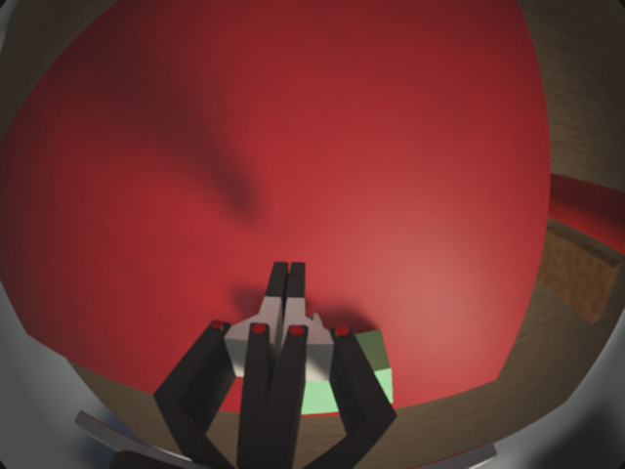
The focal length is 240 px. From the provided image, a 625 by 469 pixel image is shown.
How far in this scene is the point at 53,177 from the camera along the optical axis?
0.156 metres

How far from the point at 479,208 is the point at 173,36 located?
0.866ft

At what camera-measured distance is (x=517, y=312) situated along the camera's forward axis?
17.5cm

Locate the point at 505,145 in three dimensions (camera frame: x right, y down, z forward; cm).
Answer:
(14.3, -6.6, 12.8)

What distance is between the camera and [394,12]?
0.343ft

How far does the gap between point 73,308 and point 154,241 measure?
260mm

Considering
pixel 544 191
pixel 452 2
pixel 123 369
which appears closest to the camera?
pixel 452 2

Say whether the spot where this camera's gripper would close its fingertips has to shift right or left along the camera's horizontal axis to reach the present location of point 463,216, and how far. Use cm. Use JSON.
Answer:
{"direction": "right", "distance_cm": 12.0}

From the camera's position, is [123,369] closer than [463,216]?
No

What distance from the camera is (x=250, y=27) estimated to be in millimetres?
114

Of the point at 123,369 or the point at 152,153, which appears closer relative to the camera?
the point at 152,153

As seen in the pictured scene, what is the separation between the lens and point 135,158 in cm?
14.8

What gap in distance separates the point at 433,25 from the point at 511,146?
0.341 ft

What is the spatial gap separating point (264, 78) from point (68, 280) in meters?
0.354

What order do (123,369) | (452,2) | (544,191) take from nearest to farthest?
(452,2) < (544,191) < (123,369)

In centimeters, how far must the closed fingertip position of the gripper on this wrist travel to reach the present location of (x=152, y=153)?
14.1

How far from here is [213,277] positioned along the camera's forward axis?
0.177 meters

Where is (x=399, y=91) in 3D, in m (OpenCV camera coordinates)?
(0.055, -0.090, 0.125)

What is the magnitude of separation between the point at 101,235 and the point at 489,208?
0.346m

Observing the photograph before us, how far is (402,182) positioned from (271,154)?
0.280ft

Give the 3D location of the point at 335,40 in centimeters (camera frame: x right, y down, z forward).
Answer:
(1.4, -12.2, 11.6)

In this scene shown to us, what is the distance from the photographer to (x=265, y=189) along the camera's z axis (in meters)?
0.152

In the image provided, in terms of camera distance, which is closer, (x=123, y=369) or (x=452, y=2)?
(x=452, y=2)

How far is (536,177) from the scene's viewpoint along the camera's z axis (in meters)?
0.132

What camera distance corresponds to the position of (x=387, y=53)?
11.7cm

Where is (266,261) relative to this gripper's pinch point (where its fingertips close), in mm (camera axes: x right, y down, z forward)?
(-21, -7, 44)

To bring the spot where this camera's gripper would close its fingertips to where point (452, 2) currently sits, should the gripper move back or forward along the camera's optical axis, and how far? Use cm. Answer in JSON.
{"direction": "back", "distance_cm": 3.1}
